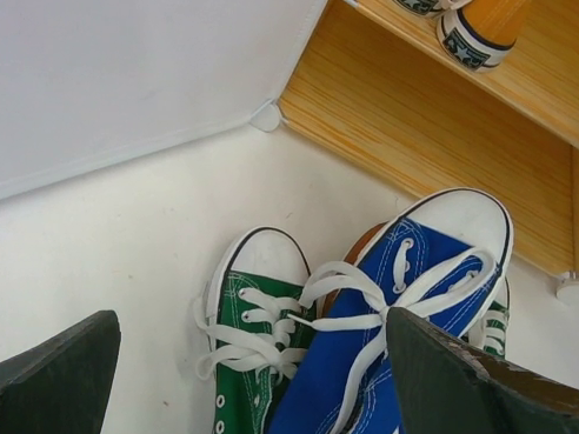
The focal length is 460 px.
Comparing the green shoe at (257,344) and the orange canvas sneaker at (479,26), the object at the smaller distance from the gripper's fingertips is the green shoe.
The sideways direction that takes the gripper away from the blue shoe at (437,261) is left.
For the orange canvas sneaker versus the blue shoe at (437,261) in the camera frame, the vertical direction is up.
